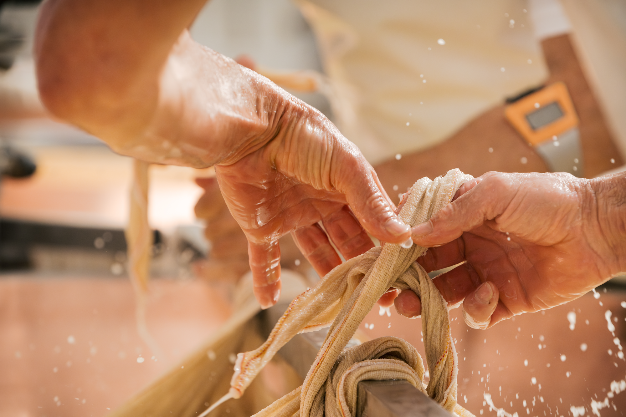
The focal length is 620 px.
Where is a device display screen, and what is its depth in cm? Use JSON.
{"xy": [544, 116], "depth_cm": 72.8}
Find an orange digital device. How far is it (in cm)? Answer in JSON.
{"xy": [548, 126], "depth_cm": 72.3}
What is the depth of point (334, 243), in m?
0.420
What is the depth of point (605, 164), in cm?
74.2
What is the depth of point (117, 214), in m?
0.971
